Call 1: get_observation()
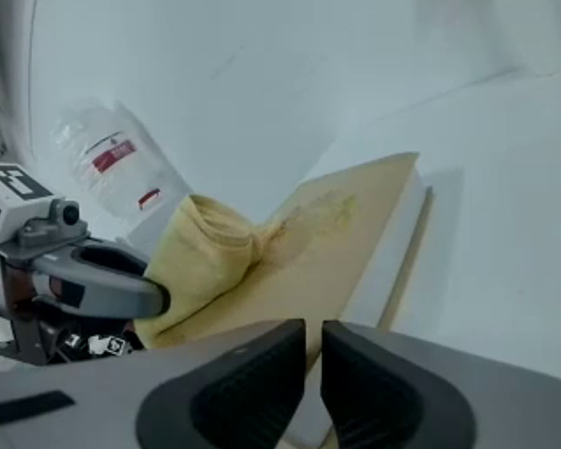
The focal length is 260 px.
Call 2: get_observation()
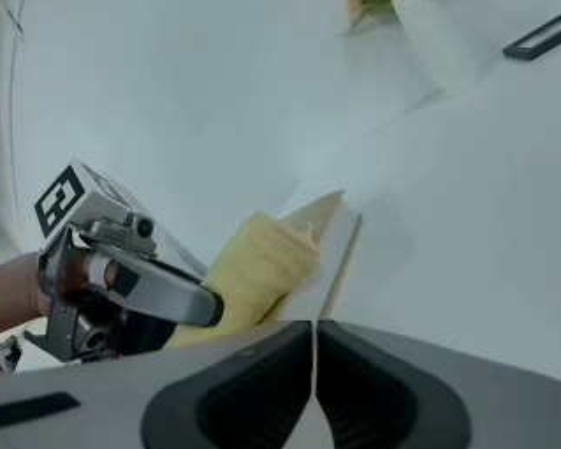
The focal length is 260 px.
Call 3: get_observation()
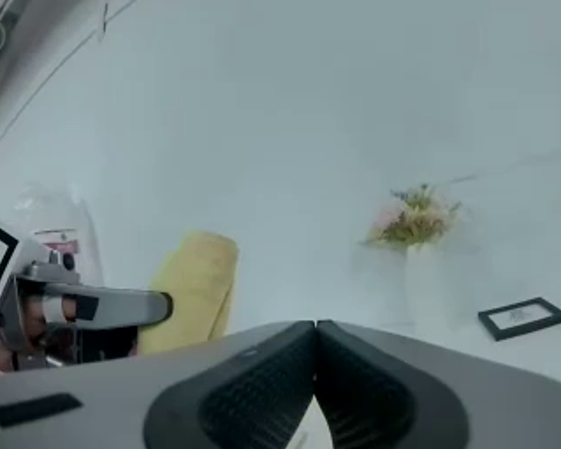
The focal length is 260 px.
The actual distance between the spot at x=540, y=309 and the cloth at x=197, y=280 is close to 64 cm.
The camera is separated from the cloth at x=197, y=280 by 24 cm.
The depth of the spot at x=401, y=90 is 55 cm.
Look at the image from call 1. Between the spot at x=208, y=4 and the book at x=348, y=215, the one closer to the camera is the book at x=348, y=215.
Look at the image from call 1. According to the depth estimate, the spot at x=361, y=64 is 47 cm from the camera.
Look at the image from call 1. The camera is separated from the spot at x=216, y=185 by 99 cm.
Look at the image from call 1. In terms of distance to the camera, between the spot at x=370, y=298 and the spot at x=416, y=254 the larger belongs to the spot at x=416, y=254.
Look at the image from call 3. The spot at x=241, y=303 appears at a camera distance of 76 cm.
